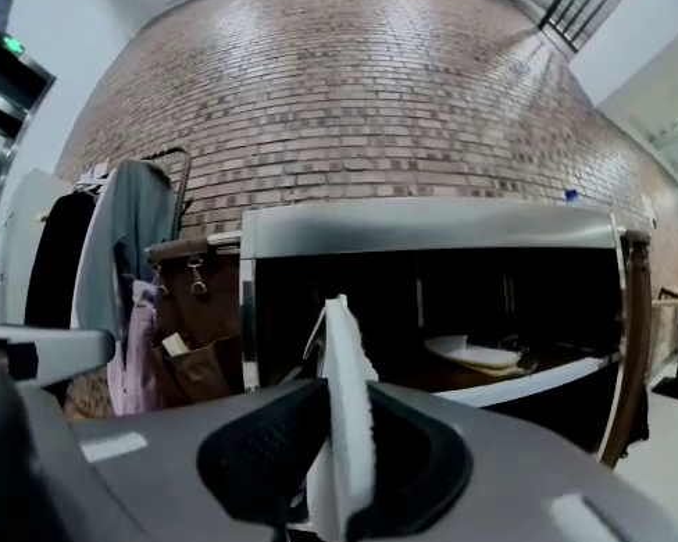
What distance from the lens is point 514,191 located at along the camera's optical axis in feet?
2.55

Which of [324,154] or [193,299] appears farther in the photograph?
[324,154]

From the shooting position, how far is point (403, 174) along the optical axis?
80.2 centimetres

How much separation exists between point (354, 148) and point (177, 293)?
2.738ft

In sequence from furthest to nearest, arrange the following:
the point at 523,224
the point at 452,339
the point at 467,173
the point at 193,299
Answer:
the point at 467,173 > the point at 452,339 > the point at 193,299 > the point at 523,224

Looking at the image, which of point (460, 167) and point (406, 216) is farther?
point (460, 167)

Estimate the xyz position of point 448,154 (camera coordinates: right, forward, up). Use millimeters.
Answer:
(486, 806, 522)

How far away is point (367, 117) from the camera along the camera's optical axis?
2.757 ft

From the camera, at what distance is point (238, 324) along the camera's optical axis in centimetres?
33.9

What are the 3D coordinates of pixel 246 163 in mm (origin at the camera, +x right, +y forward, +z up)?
(-412, 835, 480)

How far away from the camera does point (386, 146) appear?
81.9cm

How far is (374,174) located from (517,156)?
2.593 ft

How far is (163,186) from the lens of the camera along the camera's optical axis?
2.035 feet

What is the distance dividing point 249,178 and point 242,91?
2.024 feet

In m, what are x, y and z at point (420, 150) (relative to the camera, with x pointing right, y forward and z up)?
(0.354, 0.812, 0.529)

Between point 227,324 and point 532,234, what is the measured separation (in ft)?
1.75

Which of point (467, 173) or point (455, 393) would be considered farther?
point (467, 173)

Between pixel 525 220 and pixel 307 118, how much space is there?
38.08 inches

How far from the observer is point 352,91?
86.2 cm

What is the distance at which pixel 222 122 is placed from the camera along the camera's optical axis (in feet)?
2.85

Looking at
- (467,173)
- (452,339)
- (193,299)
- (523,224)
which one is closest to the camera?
(523,224)

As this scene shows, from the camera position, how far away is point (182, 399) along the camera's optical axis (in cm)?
30.4

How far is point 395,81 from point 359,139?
1.566ft
